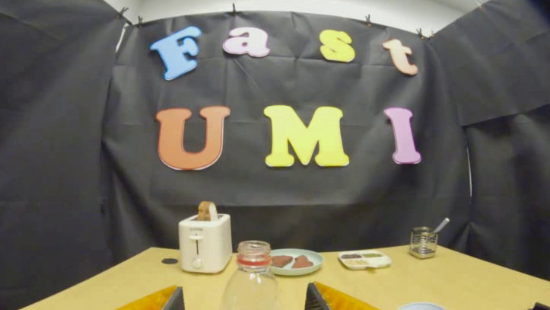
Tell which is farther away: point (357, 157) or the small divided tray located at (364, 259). Point (357, 157).
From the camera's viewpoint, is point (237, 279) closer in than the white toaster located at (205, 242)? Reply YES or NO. YES.
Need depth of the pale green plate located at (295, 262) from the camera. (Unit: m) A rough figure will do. 0.67 metres.
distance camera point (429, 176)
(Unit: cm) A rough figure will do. 102 centimetres.
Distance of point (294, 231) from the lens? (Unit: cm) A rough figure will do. 90 centimetres.
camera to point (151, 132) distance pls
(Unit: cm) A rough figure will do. 98 centimetres.
